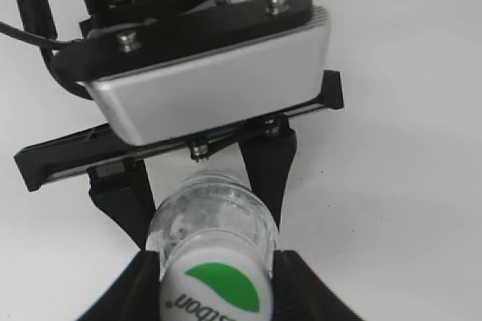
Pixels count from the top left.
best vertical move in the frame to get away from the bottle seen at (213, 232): down
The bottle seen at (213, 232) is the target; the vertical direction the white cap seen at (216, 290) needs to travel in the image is up.
